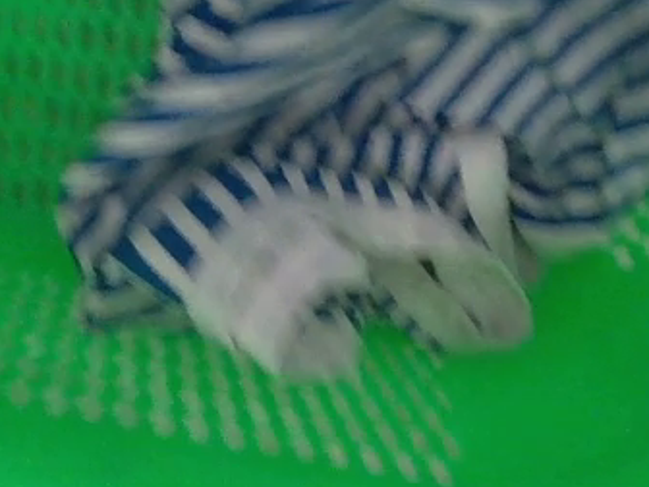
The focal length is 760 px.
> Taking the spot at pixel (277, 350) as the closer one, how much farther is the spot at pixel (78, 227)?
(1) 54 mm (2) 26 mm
(2)
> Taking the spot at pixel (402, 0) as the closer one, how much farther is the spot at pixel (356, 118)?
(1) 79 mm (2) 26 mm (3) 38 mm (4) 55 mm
(3)
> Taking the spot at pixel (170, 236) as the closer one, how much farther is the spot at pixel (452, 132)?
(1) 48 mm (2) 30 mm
(2)
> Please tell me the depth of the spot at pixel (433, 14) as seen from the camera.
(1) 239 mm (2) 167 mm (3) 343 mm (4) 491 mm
(2)
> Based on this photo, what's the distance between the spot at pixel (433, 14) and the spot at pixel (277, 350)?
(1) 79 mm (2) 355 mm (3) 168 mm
(1)
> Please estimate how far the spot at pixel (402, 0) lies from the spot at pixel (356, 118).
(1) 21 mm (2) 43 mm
(2)
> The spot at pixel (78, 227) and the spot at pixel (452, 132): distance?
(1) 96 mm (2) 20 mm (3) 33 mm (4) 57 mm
(1)
